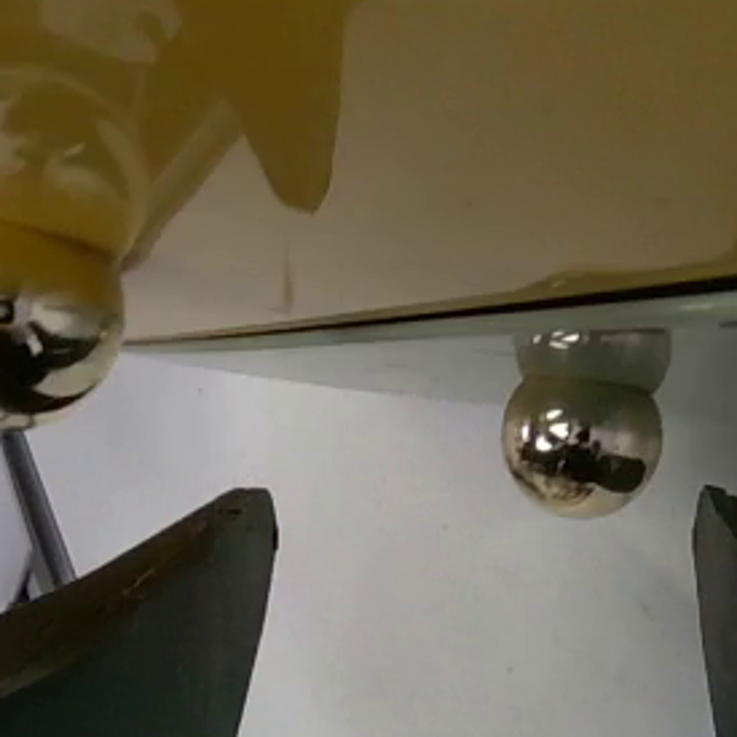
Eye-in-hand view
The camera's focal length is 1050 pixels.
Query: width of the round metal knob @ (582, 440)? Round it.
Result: 1 inch.
